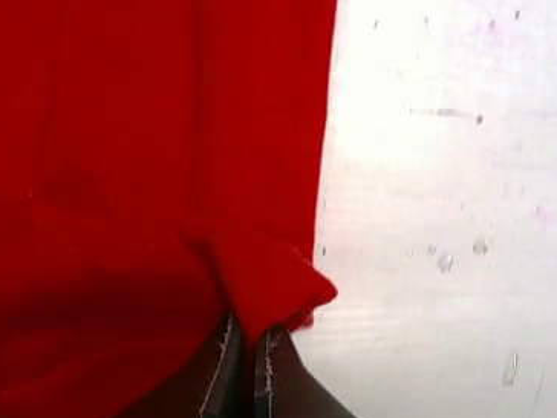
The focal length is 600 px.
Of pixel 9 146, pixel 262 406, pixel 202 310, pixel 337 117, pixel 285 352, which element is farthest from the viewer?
pixel 337 117

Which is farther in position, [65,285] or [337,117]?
[337,117]

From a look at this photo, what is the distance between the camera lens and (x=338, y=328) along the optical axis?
0.732 ft

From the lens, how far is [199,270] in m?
0.146

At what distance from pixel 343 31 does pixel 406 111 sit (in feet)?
0.120

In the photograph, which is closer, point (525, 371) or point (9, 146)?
point (9, 146)

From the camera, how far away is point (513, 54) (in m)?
0.231

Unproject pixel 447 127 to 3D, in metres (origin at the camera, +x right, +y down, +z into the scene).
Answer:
(0.063, -0.030, 0.228)

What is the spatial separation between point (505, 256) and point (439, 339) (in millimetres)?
41

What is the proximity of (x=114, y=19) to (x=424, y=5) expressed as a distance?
0.110m

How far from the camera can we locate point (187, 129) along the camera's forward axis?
194 mm

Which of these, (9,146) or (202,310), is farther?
(9,146)

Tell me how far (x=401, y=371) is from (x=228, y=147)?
0.109 metres

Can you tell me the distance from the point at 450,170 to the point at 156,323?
131 mm

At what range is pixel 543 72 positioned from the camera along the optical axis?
233 mm

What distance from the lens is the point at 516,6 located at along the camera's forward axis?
23.1 cm

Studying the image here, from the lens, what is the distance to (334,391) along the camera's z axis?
22.4cm

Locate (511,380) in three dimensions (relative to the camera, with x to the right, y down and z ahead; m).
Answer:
(0.094, 0.069, 0.235)

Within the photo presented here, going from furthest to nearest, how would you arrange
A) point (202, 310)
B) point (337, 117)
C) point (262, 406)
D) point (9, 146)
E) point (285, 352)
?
point (337, 117) > point (9, 146) > point (202, 310) > point (285, 352) > point (262, 406)

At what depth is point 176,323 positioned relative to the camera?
0.150m

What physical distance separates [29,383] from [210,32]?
0.391 ft

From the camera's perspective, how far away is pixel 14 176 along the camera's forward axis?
18.7 centimetres

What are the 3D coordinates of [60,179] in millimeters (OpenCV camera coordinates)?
(-67, -9, 186)
